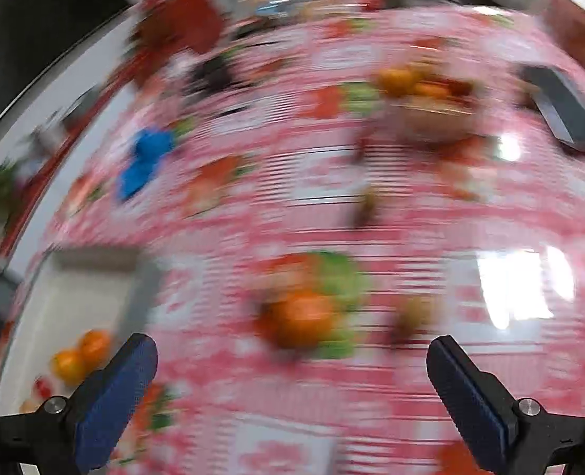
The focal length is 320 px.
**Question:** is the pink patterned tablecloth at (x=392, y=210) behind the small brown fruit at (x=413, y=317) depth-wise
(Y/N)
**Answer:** Y

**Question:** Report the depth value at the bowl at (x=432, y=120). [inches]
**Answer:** I'd say 9.4 in.

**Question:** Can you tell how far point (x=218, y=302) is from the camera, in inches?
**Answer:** The depth is 9.6 in.

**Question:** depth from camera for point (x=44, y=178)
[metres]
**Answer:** Estimated at 1.320 m.

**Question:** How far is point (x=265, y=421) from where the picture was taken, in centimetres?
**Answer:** Looks like 18.0 cm.

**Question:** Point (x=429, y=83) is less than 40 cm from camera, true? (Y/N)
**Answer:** Y

